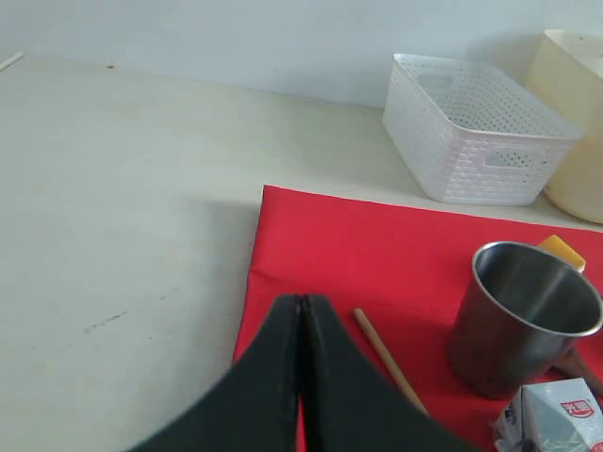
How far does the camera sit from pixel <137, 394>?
0.277 metres, roughly.
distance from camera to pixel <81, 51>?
It's 0.643 metres away.
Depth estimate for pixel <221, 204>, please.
The camera is 0.436 metres from pixel <221, 204>.
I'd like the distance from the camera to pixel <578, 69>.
That's 0.510 metres.
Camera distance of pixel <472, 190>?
Approximately 0.486 metres.
